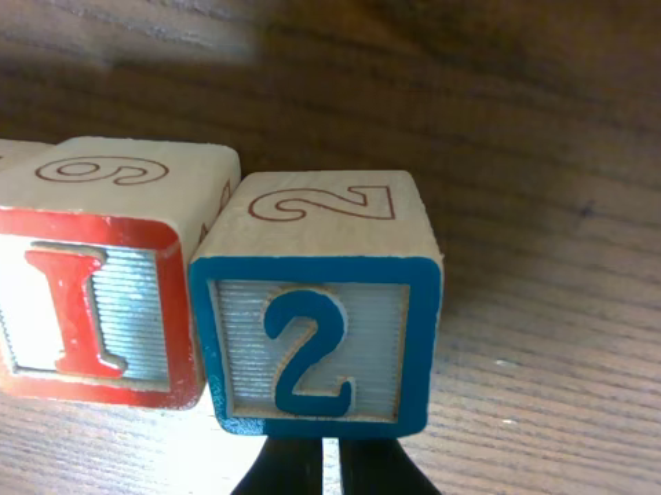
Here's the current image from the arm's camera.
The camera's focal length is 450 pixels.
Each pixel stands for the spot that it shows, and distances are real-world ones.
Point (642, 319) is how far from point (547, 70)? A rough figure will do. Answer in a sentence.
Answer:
Point (642, 319) lies at a distance from point (547, 70) of about 0.05 meters.
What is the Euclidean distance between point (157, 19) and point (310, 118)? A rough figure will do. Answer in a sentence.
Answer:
The vector from point (157, 19) to point (310, 118) has a length of 0.03 meters.
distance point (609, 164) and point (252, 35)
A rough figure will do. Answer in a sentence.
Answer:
Measured point to point, point (609, 164) and point (252, 35) are 0.06 meters apart.
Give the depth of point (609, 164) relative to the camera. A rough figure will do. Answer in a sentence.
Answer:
The image puts point (609, 164) at a depth of 0.07 meters.
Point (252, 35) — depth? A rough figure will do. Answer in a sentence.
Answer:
The image puts point (252, 35) at a depth of 0.07 meters.
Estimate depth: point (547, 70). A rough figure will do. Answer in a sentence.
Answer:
Looking through the camera, point (547, 70) is about 0.07 meters away.
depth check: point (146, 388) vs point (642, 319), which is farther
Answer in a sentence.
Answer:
Comparing point (642, 319) and point (146, 388), the more distant object is point (642, 319).
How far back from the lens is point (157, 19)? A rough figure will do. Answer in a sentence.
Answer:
Point (157, 19) has a depth from the camera of 0.07 meters.
